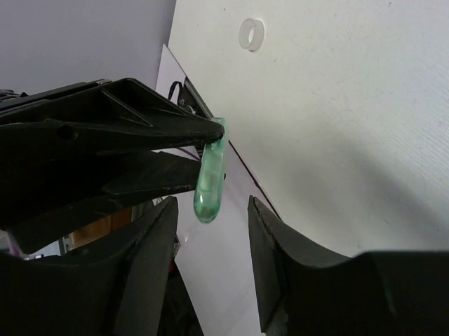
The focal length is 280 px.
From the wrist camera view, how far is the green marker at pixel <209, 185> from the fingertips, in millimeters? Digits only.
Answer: 22
